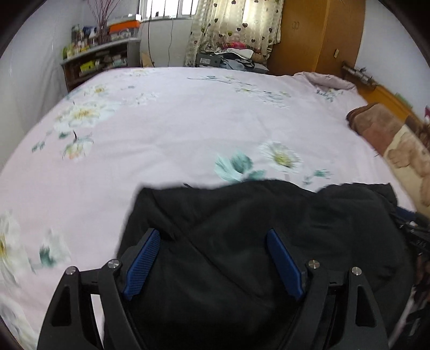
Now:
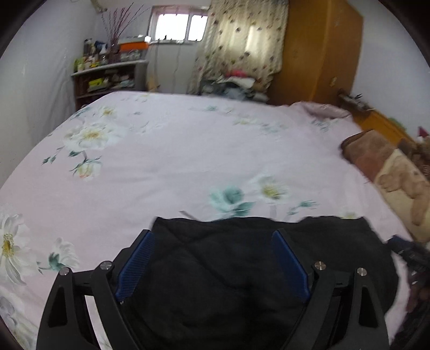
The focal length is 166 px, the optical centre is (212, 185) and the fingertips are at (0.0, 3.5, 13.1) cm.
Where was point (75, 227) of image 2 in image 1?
[65, 213]
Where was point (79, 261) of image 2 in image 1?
[70, 252]
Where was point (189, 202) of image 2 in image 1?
[192, 172]
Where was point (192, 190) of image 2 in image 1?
[195, 158]
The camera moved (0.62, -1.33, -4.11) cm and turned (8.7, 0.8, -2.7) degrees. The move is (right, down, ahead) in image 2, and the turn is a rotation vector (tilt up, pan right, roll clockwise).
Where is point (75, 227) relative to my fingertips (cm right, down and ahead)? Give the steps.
Match in image 1: (65, 213)
Lens distortion: too large to triangulate
Depth: about 20.4 cm
Right of the camera: about -23.1 cm
Down from the camera: about 7.1 cm
From the fingertips = (right, down, depth) - fingertips = (-23.1, 7.1, 20.4) - (0.0, 3.5, 13.1) = (-23.1, 3.6, 7.3) cm
Between the fingers? no
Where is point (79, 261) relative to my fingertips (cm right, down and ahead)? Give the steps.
Match in image 1: (70, 252)
Lens distortion: too large to triangulate
Depth: about 16.9 cm
Right of the camera: about -20.0 cm
Down from the camera: about 11.4 cm
From the fingertips = (right, down, depth) - fingertips = (-20.0, 11.4, 16.9) - (0.0, 3.5, 13.1) = (-20.0, 7.9, 3.8) cm
Between the fingers? no
